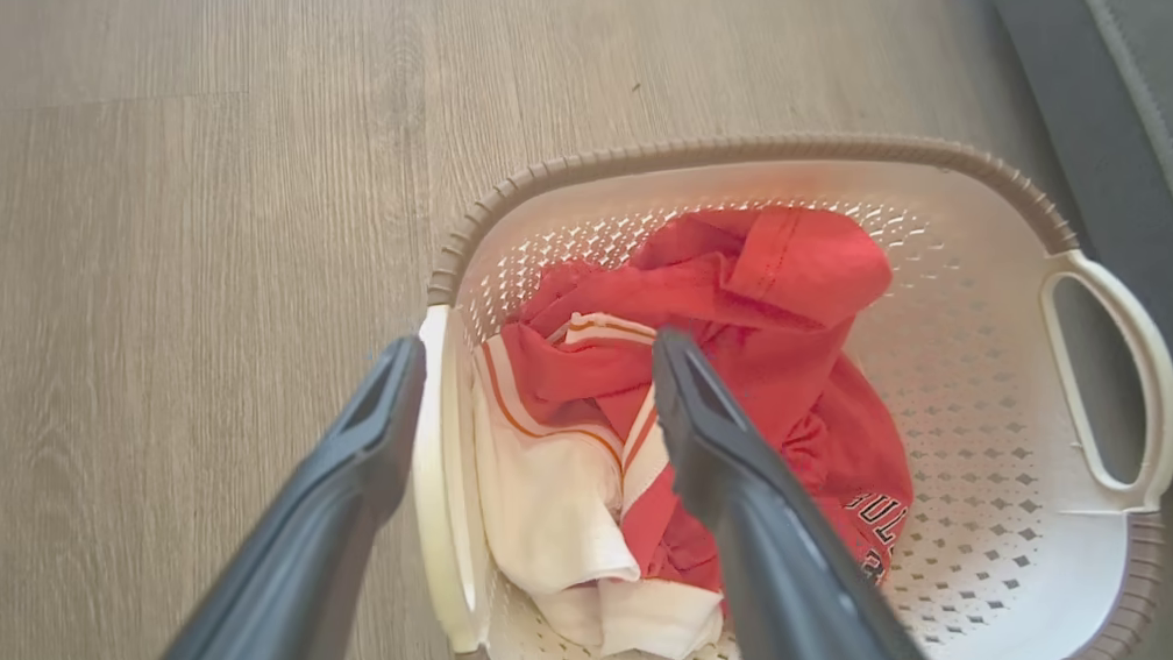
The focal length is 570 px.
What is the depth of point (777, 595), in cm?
6.0
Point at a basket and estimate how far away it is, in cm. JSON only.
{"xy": [1021, 587], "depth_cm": 24.9}
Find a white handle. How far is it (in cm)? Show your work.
Location: (1140, 494)
Opposite edges: (1081, 254), (1158, 508)
Apparent span = sqrt((1158 - 1081)**2 + (508 - 254)**2) = 265 px
True span ~ 11.1 cm
Depth = focal length * true span / apparent span = 570 * 11.1 / 265 = 23.9 cm
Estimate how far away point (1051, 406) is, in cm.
26.5
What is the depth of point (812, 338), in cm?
29.0
